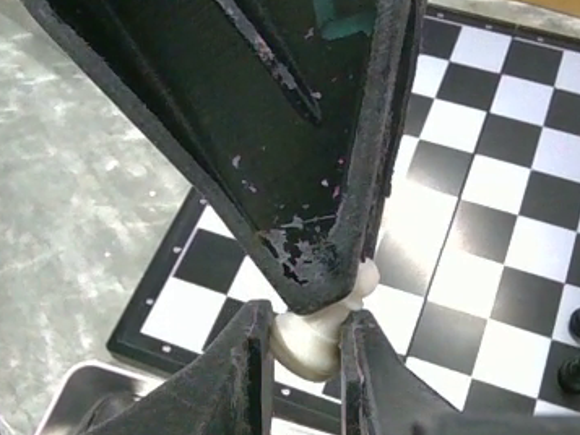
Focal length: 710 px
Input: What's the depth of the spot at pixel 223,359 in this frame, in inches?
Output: 4.2 inches.
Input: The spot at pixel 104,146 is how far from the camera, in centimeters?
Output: 43.9 centimeters.
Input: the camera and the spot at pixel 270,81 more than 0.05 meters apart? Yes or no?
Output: Yes.
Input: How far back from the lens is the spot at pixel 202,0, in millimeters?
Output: 105 millimeters.
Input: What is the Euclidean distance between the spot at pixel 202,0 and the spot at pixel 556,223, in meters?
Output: 0.303 meters.
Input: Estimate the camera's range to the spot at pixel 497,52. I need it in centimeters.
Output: 42.9 centimeters.
